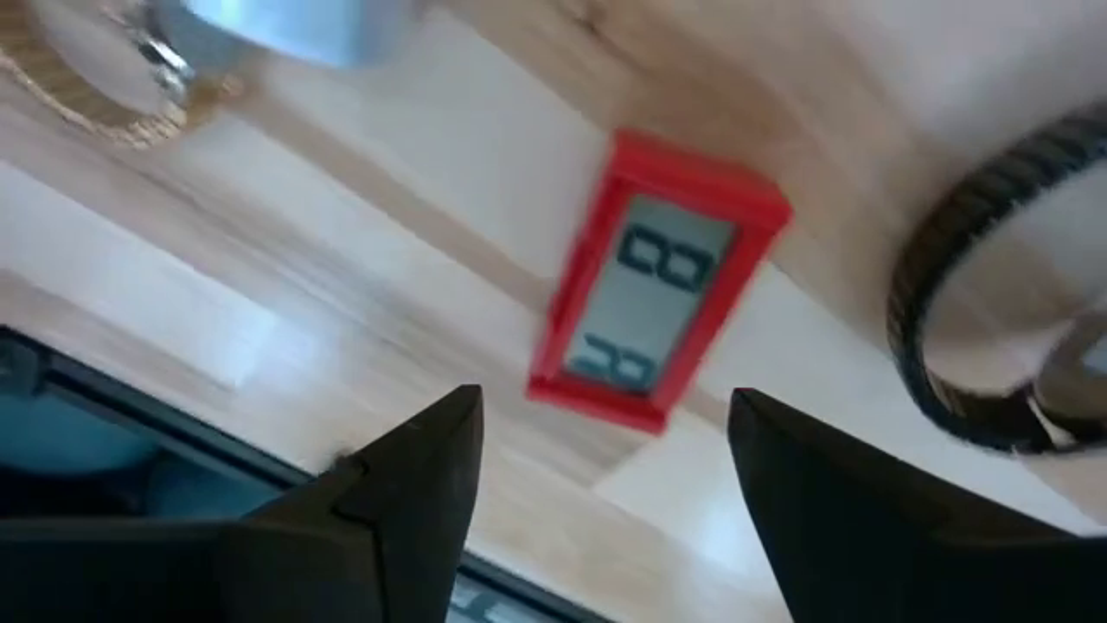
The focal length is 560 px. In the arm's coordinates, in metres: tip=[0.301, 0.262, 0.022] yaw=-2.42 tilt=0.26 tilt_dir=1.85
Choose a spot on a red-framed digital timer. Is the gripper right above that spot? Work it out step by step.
Red-framed digital timer: at (654, 282)
Spot straight below the gripper: (610, 350)
Error right in the image: about 0.008 m
Error up in the image: about 0.018 m
Image right, in the arm's axes = (cos(yaw), sin(yaw)) = (cos(-2.42), sin(-2.42)) = (-0.751, -0.661)
Image up, in the arm's axes = (-sin(yaw), cos(yaw)) = (0.661, -0.751)
Move = error right * image right + error up * image up = 0.008 * (-0.751, -0.661) + 0.018 * (0.661, -0.751) = (0.006, -0.019) m
New position = tip + move = (0.301, 0.262) + (0.006, -0.019) = (0.307, 0.243) m
Distance to move = sqrt(0.006^2 + (-0.019)^2) = 0.01992 m
Lined up (within 0.02 m)? 0.01992 < 0.02, so yes
